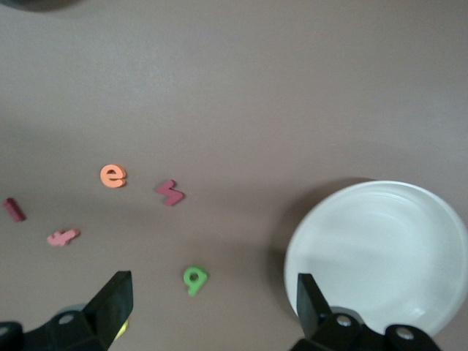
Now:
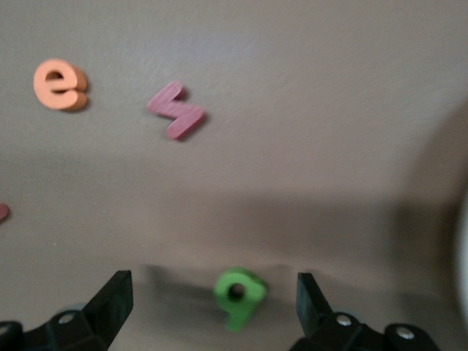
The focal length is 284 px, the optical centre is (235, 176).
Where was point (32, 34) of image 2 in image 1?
[100, 150]
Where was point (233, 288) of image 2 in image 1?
[192, 275]
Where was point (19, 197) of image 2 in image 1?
[87, 226]
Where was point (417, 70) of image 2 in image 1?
[279, 184]
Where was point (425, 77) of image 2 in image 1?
[282, 188]
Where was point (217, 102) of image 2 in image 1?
[190, 190]
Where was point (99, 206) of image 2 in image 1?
[128, 234]
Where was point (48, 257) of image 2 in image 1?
[100, 257]
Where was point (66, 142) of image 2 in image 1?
[114, 202]
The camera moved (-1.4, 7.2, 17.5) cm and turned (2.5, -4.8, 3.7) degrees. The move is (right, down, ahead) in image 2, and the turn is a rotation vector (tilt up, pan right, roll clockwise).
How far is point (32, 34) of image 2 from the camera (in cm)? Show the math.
Match in image 1: (100, 150)
Lens distortion: small
With the camera's turn undone = (100, 150) rotated by (-2.5, 4.8, -3.7) degrees = (127, 171)
Shift in y = 171 - 34 = 137 px
Pixels from centre = 171 - 176 = -5 px
Depth = (focal length * move down - pixels from centre * move ahead) / shift = (284 * 7.2 - (-5) * 17.5) / 137 = (2044.8 - (-87.5)) / 137 = 2132.3 / 137 = 15.6 cm
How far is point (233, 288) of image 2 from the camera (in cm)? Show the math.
Match in image 1: (192, 275)
Lens distortion: small
With the camera's turn undone = (192, 275) rotated by (-2.5, 4.8, -3.7) degrees = (222, 290)
Shift in x = 222 - 233 = -11 px
Pixels from centre = 222 - 235 = -13 px
Depth = (focal length * move right - pixels from centre * move ahead) / shift = (284 * (-1.4) - (-13) * 17.5) / (-11) = (-397.6 - (-227.5)) / (-11) = -170.1 / (-11) = 15.5 cm
